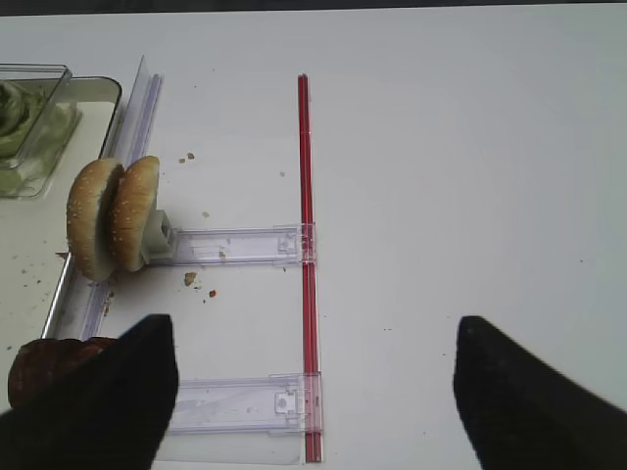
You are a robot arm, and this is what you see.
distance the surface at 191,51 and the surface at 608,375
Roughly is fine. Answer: Roughly 19 in
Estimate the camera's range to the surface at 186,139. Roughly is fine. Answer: Roughly 18 in
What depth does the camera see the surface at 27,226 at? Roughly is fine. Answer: Roughly 16 in
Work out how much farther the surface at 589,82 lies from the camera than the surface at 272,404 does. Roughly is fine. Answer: Roughly 6 in
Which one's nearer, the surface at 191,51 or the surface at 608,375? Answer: The surface at 608,375
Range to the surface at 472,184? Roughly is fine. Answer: Roughly 16 in
